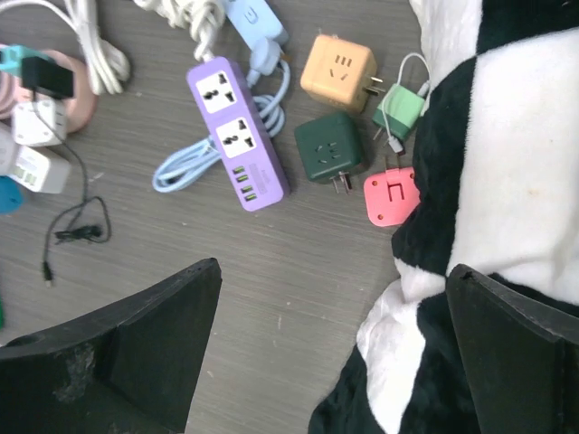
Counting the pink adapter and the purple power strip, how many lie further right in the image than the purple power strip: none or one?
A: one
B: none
A
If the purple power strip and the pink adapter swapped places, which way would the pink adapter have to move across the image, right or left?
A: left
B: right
A
